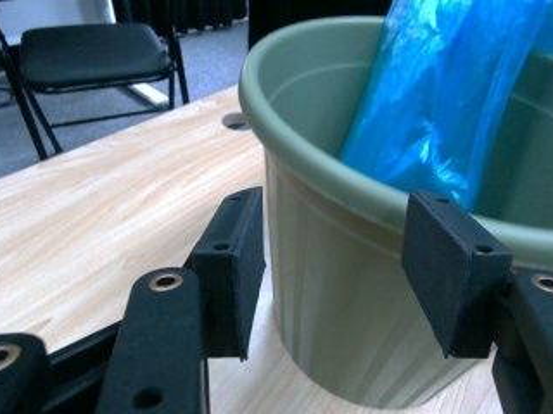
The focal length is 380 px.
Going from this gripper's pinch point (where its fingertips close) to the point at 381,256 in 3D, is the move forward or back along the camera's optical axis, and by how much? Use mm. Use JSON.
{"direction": "forward", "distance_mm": 30}

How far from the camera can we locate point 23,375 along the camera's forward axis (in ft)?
0.176

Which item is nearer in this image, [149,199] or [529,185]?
[529,185]

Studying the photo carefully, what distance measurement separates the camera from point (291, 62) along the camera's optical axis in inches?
9.06

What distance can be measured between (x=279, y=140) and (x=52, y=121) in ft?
5.688

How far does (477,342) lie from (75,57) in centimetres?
122.7

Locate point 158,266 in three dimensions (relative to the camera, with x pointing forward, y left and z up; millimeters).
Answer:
(336, 103, -52)

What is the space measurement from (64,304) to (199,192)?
16.5 cm

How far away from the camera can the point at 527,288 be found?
0.064 meters

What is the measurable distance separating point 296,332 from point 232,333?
0.169m

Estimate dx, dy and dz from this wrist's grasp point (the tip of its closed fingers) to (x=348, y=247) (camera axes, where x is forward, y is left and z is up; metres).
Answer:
(0.038, -0.012, -0.009)

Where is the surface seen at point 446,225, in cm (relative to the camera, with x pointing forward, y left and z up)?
(7.9, -3.7, -0.4)

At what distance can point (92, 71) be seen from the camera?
39.78 inches

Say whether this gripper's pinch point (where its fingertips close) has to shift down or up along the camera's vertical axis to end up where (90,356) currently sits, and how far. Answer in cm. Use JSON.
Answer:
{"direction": "down", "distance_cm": 1.9}

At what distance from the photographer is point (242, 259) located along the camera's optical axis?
8.1cm

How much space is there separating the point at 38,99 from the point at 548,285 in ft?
6.659

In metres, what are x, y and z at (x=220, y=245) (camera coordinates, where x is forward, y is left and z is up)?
(0.080, 0.012, -0.008)

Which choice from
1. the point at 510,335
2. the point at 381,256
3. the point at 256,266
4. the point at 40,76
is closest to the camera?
the point at 510,335

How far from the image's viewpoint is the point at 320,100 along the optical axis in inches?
10.43

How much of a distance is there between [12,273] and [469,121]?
0.365 m

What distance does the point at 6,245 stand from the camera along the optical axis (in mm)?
346

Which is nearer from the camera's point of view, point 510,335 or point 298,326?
point 510,335

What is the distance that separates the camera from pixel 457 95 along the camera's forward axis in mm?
206

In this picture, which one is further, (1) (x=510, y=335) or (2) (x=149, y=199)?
(2) (x=149, y=199)

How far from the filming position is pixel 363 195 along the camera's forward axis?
0.393 feet

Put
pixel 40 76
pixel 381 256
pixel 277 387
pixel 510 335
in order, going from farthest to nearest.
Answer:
pixel 40 76
pixel 277 387
pixel 381 256
pixel 510 335

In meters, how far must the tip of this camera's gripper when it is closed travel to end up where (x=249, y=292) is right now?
0.035
